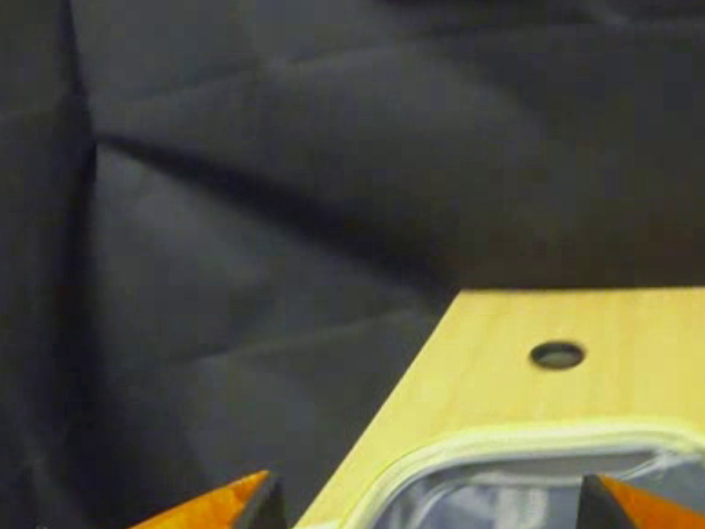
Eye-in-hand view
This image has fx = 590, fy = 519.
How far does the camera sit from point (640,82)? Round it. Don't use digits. forty-six centimetres
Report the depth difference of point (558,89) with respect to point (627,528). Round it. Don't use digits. thirty-nine centimetres
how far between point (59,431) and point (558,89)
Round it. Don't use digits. seventy-seven centimetres
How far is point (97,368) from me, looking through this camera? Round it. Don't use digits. seventy-five centimetres
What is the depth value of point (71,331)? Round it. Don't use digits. seventy-one centimetres
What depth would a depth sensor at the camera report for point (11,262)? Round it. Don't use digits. sixty-four centimetres
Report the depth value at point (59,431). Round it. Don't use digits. sixty-nine centimetres
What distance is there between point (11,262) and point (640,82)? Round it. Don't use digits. seventy-three centimetres
